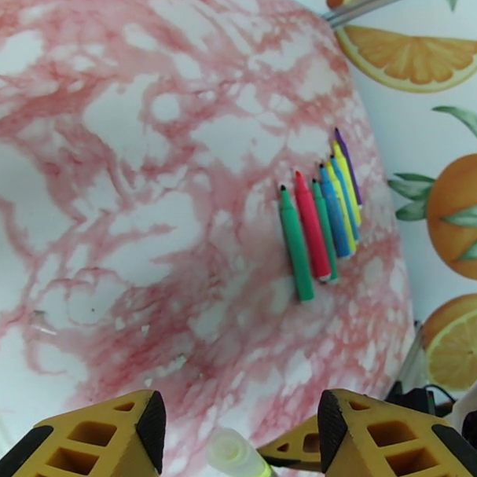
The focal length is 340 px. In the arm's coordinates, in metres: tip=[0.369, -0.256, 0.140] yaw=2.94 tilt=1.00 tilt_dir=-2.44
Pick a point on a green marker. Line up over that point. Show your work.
Green marker: pixel (320, 203)
Spot straight below the gripper: (95, 357)
Offset right in the picture ≈ 0.239 m
Offset up in the picture ≈ 0.158 m
Picture right, in the arm's axes = (cos(yaw), sin(yaw)) = (cos(2.94), sin(2.94)) = (-0.980, 0.200)
Picture up, in the arm's axes = (-sin(yaw), cos(yaw)) = (-0.200, -0.980)
Move = offset right · picture right + offset up · picture up = 0.239 · (-0.980, 0.200) + 0.158 · (-0.200, -0.980) = (-0.266, -0.107) m
New position = tip + move = (0.369, -0.256) + (-0.266, -0.107) = (0.103, -0.363) m
Length of the move = √((-0.266)² + (-0.107)²) = 0.287 m
Lined up before moving (within 0.02 m)? 0.287 ≥ 0.02, so no
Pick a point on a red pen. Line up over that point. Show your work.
Red pen: pixel (320, 260)
Spot straight below the gripper: (95, 357)
Offset right in the picture ≈ 0.237 m
Offset up in the picture ≈ 0.093 m
Picture right, in the arm's axes = (cos(yaw), sin(yaw)) = (cos(2.94), sin(2.94)) = (-0.980, 0.200)
Picture up, in the arm's axes = (-sin(yaw), cos(yaw)) = (-0.200, -0.980)
Move = offset right · picture right + offset up · picture up = 0.237 · (-0.980, 0.200) + 0.093 · (-0.200, -0.980) = (-0.251, -0.044) m
New position = tip + move = (0.369, -0.256) + (-0.251, -0.044) = (0.118, -0.300) m
Length of the move = √((-0.251)² + (-0.044)²) = 0.255 m
Lined up before moving (within 0.02 m)? 0.255 ≥ 0.02, so no
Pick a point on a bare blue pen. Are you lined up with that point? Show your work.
Bare blue pen: pixel (337, 227)
Spot straight below the gripper: (95, 357)
Offset right in the picture ≈ 0.281 m
Offset up in the picture ≈ 0.140 m
Picture right, in the arm's axes = (cos(yaw), sin(yaw)) = (cos(2.94), sin(2.94)) = (-0.980, 0.200)
Picture up, in the arm's axes = (-sin(yaw), cos(yaw)) = (-0.200, -0.980)
Move = offset right · picture right + offset up · picture up = 0.281 · (-0.980, 0.200) + 0.140 · (-0.200, -0.980) = (-0.303, -0.081) m
New position = tip + move = (0.369, -0.256) + (-0.303, -0.081) = (0.066, -0.337) m
Length of the move = √((-0.303)² + (-0.081)²) = 0.314 m
Lined up (within 0.02 m)? 0.314 ≥ 0.02, so no
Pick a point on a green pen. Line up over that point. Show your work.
Green pen: pixel (291, 225)
Spot straight below the gripper: (95, 357)
Offset right in the picture ≈ 0.186 m
Offset up in the picture ≈ 0.121 m
Picture right, in the arm's axes = (cos(yaw), sin(yaw)) = (cos(2.94), sin(2.94)) = (-0.980, 0.200)
Picture up, in the arm's axes = (-sin(yaw), cos(yaw)) = (-0.200, -0.980)
Move = offset right · picture right + offset up · picture up = 0.186 · (-0.980, 0.200) + 0.121 · (-0.200, -0.980) = (-0.206, -0.081) m
New position = tip + move = (0.369, -0.256) + (-0.206, -0.081) = (0.163, -0.337) m
Length of the move = √((-0.206)² + (-0.081)²) = 0.221 m
Lined up before moving (within 0.02 m)? 0.221 ≥ 0.02, so no
